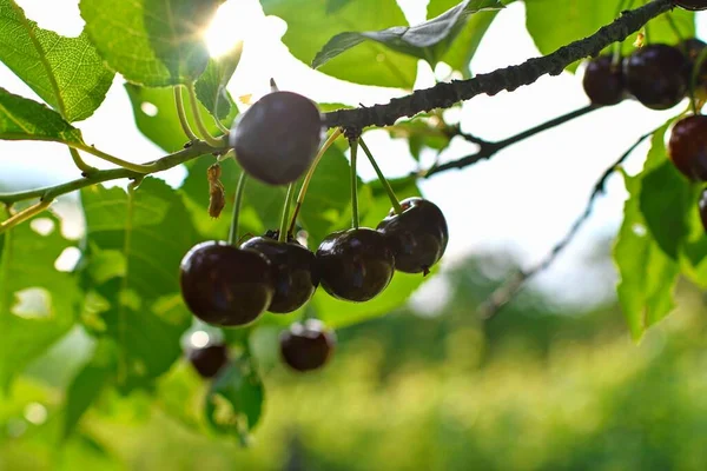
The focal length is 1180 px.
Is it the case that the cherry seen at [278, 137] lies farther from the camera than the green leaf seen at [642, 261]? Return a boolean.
False

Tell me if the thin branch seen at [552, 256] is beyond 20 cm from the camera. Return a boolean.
True

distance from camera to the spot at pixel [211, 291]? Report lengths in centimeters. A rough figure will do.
25 cm

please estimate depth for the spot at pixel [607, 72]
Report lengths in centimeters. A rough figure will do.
35 cm

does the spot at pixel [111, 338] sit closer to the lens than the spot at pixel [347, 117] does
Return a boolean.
False

